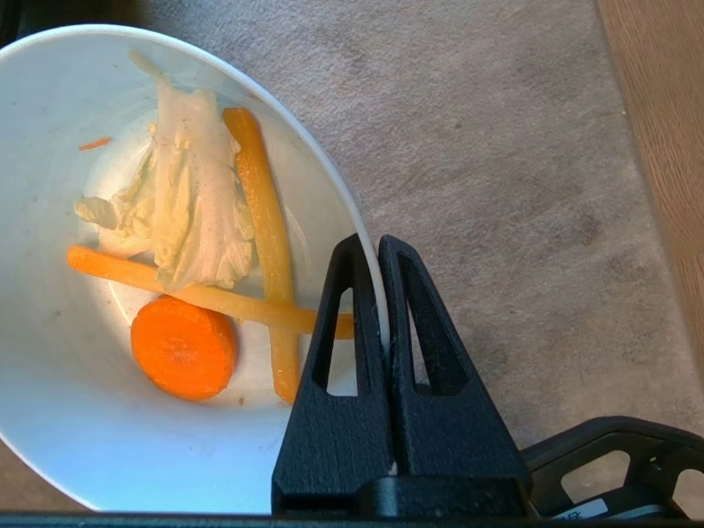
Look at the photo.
Relative to the camera, is the spot at pixel (462, 155) farther off than the spot at pixel (144, 251)? Answer yes or no.
Yes
Could you estimate how far the spot at pixel (3, 249) is from the camera?
The spot at pixel (3, 249) sits about 13.4 cm away.
which one closer to camera, the spot at pixel (482, 70) or the spot at pixel (11, 384)?
The spot at pixel (11, 384) is nearer the lens.
Between the spot at pixel (11, 384) and the spot at pixel (281, 334), what's the distance?
Just about 7.7 cm.
what is distance of the spot at pixel (281, 334) to the camera
Maybe 13.9 cm.
How far does the spot at pixel (269, 242) lie from the point of view of this shot?
Approximately 13.4 cm.
Give an estimate of the distance between the spot at pixel (144, 251) and the spot at pixel (269, 242).
About 4.3 cm.
